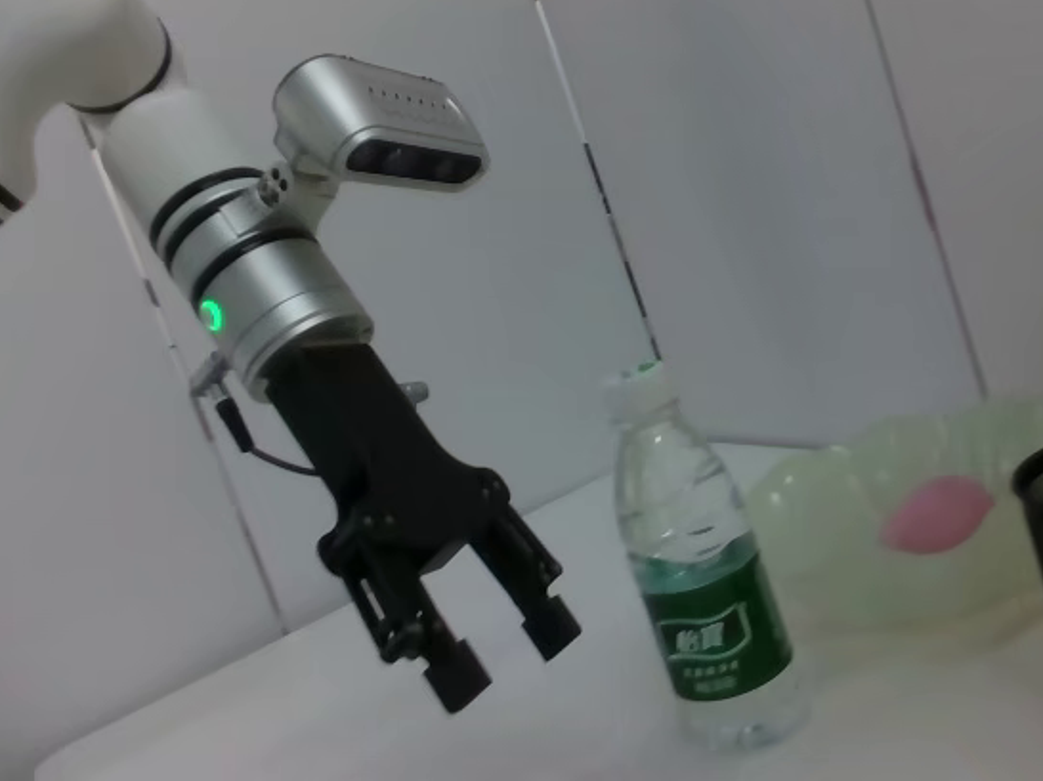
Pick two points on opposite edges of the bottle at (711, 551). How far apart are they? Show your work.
Real size ~ 5.7 cm
Edges: (636, 578), (754, 537)
Apparent size = sqrt((754 - 636)**2 + (578 - 537)**2) = 125 px
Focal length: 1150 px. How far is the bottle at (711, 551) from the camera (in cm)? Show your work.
Distance from the camera = focal length * real size / apparent size = 1150 * 5.7 / 125 = 52.4 cm
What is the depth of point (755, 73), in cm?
83.7
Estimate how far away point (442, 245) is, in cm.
102.1
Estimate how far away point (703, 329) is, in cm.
102.2
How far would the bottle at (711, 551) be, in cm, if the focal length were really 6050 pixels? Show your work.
Distance from the camera = focal length * real size / apparent size = 6050 * 5.7 / 125 = 275.9 cm
